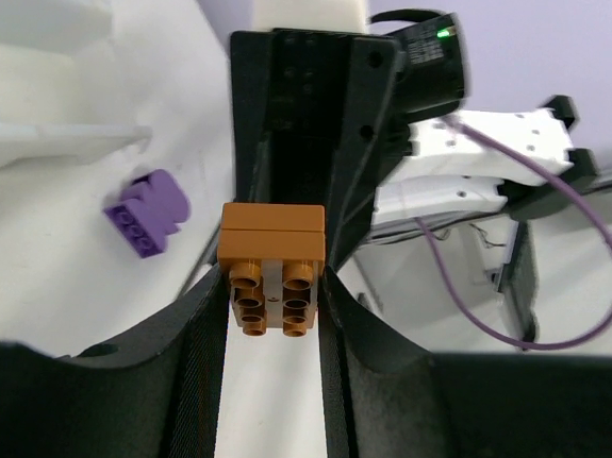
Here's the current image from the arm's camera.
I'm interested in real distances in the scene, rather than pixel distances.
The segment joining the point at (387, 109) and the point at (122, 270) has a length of 30.7 centimetres.
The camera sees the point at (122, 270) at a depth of 39.2 centimetres.
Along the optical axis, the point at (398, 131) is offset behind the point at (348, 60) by 12.7 centimetres.
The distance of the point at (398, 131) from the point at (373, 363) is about 28.1 centimetres.
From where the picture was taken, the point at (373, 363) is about 6.6 centimetres away.
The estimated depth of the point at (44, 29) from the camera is 33.5 centimetres.
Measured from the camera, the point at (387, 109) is 19.2 centimetres away.
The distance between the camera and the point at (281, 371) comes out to 61.4 centimetres.
